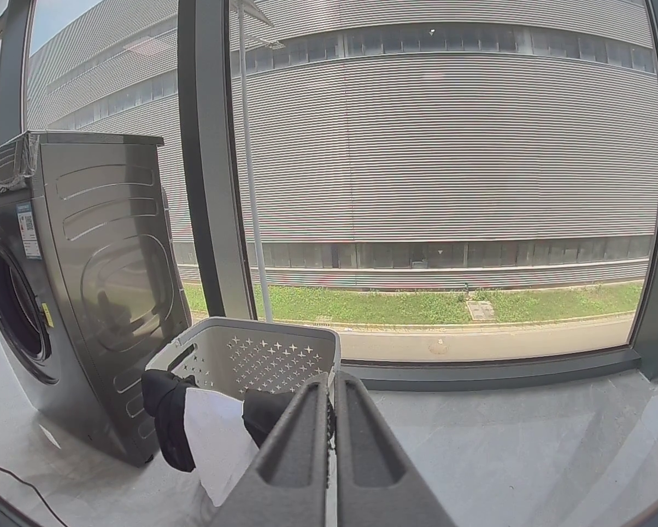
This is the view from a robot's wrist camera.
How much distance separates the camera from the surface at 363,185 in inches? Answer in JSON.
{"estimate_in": 32.3}
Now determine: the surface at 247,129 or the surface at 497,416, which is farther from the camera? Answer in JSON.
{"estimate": "surface at 247,129"}
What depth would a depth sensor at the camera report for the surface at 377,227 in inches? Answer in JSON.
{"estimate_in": 33.5}
